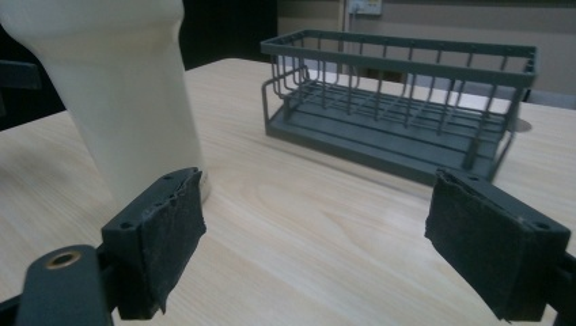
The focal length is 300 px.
1. I'd like the distance from the camera to the basket at <400, 102>. Use millimeters.
About 344 mm.
2. Depth reading at the tumbler at <128, 95>? Use millimeters.
About 175 mm.
